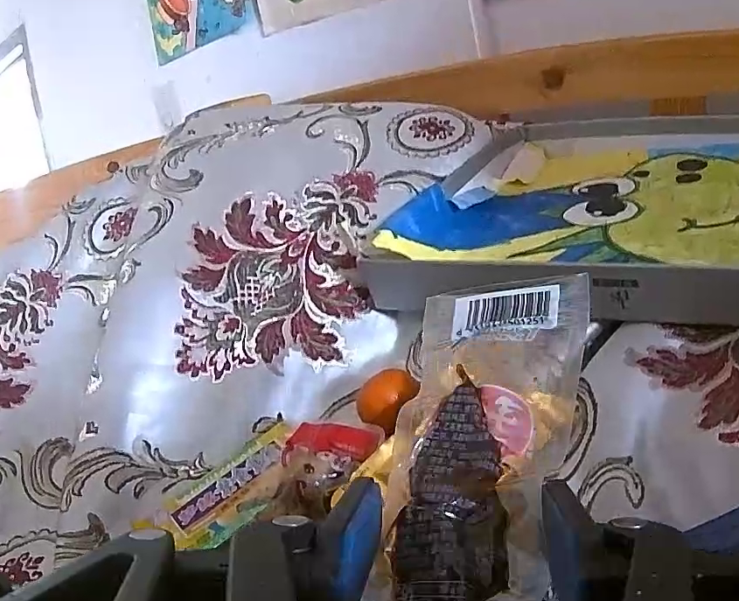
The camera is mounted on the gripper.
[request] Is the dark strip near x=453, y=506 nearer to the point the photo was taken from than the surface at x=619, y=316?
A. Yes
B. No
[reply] A
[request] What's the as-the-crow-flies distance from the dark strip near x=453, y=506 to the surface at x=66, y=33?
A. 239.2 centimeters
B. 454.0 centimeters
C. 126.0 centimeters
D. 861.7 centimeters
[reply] C
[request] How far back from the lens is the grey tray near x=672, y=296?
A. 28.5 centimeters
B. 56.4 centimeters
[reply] A
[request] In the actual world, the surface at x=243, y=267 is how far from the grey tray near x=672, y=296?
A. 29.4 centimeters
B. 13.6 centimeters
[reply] A
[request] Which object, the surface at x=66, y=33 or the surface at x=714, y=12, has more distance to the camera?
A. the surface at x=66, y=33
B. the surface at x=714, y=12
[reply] A
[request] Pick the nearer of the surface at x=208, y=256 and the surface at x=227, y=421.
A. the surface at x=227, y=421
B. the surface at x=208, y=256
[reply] A
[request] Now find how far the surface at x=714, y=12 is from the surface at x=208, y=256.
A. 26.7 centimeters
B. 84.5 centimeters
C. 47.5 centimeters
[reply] C
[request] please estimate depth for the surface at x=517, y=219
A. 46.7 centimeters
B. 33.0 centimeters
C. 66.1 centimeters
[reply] A
